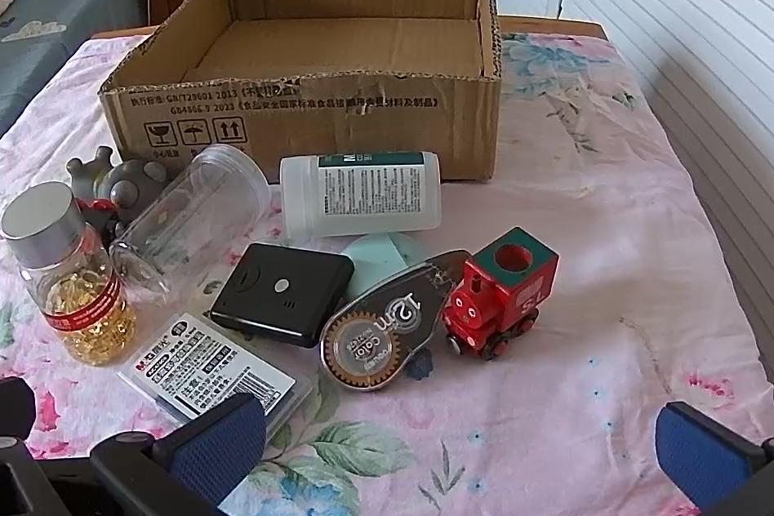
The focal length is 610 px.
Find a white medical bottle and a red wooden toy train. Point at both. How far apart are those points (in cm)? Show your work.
White medical bottle: at (358, 193), depth: about 30.8 cm
Red wooden toy train: at (504, 286), depth: about 26.8 cm
Offset across the image: about 8.4 cm
Depth offset = 30.8 - 26.8 = 4.0 cm
Straight-line distance = sqrt(offset across the image^2 + depth offset^2) = sqrt(8.4^2 + 4.0^2) = 9.3 cm
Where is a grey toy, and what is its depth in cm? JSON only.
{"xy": [131, 183], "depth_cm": 32.3}
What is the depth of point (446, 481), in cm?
25.0
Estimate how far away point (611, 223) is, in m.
0.366
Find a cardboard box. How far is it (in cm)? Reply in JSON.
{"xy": [344, 54], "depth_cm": 48.7}
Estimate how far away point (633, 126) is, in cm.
44.7
